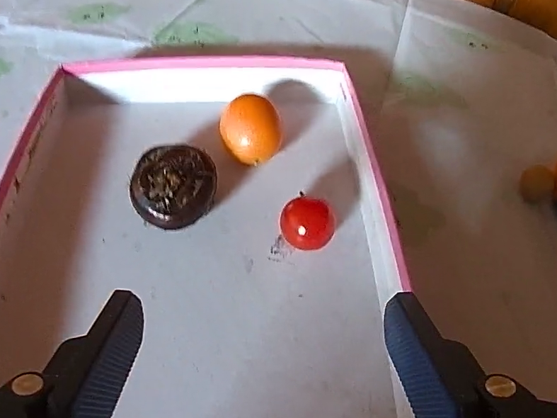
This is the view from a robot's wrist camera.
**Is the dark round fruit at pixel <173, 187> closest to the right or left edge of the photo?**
left

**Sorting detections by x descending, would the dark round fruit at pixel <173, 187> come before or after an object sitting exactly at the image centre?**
after

